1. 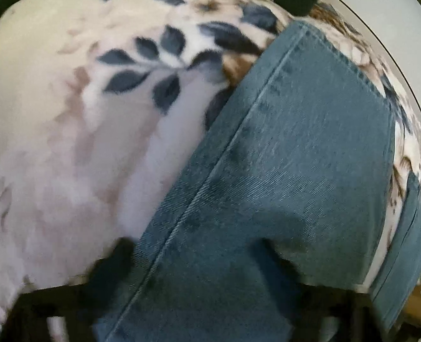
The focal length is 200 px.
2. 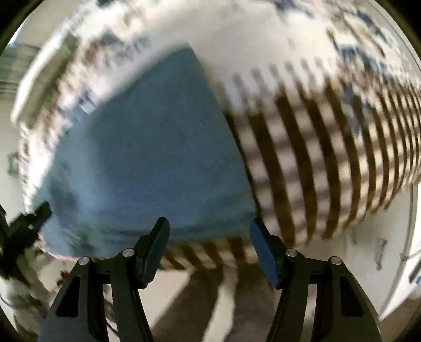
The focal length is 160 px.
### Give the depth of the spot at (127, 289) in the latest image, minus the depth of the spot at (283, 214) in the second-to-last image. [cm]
-3.9

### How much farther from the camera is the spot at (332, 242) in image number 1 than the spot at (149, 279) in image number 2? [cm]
2.1

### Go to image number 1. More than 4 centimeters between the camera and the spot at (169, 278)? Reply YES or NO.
YES

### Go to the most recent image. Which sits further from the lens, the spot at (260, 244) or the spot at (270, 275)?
spot at (260, 244)

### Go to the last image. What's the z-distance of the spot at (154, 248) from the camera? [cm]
8.7

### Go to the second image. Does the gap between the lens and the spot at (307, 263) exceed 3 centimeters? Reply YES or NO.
YES

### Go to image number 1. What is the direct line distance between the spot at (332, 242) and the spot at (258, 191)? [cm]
5.7

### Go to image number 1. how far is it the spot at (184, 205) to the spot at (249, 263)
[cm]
4.0

